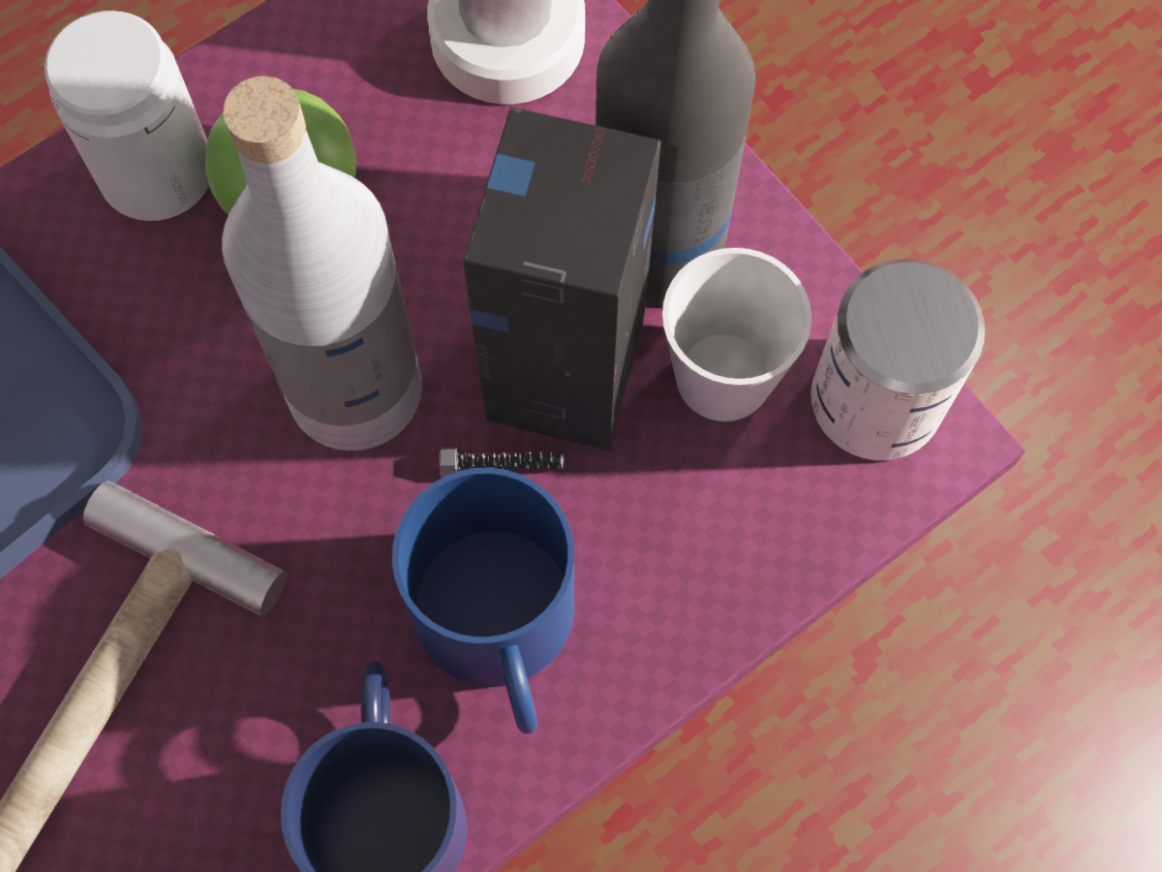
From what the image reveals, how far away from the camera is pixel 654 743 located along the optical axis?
2.950ft

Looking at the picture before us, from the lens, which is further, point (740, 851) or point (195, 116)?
point (740, 851)

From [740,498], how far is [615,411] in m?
0.087

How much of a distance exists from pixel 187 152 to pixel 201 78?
0.317 ft

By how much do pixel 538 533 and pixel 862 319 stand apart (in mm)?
202

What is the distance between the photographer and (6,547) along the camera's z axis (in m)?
0.909

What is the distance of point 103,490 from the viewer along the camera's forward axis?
908 millimetres

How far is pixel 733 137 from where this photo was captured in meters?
0.813

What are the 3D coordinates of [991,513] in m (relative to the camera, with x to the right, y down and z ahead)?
(0.449, 0.085, 1.862)

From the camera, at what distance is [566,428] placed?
0.926 m

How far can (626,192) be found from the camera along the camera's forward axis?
76.7 cm

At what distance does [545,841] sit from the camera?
1.742m

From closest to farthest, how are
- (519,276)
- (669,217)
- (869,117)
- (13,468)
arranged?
(519,276), (669,217), (13,468), (869,117)

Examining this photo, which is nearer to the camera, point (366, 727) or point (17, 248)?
point (366, 727)

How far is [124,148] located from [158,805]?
0.346 metres

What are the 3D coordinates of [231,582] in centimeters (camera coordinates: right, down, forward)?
(-18.3, 7.7, 89.2)

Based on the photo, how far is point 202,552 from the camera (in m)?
0.895

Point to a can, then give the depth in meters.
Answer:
(896,358), 0.844 meters
